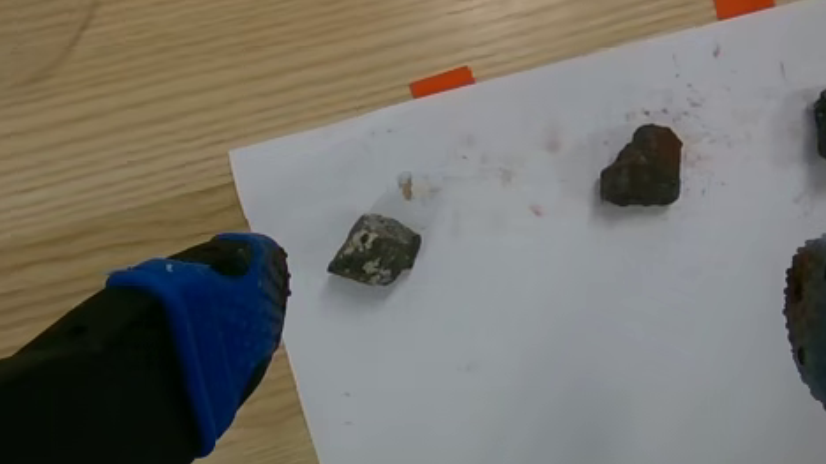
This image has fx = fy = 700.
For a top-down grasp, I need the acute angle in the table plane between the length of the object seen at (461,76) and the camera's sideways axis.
19°
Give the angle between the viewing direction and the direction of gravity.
2°
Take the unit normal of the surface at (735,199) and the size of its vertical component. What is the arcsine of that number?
90°
